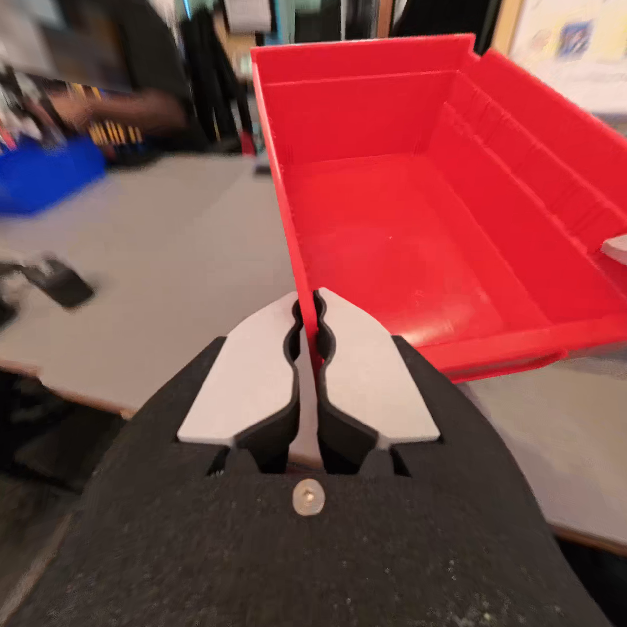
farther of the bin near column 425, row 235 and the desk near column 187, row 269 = the desk
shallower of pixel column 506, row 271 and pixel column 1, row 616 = pixel column 506, row 271
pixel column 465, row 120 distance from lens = 0.266 m
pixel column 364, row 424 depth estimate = 0.066 m
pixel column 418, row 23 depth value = 1.303 m
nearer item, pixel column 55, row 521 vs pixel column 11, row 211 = pixel column 11, row 211
